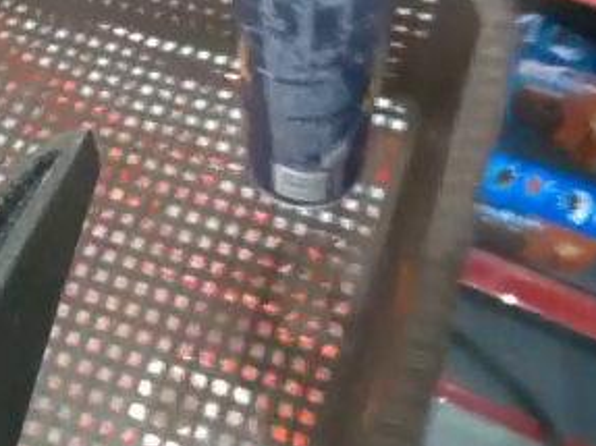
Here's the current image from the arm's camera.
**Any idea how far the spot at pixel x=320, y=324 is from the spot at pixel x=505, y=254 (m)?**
0.354 metres

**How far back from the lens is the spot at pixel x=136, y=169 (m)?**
0.367 metres

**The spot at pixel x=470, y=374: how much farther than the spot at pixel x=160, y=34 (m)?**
0.670 metres

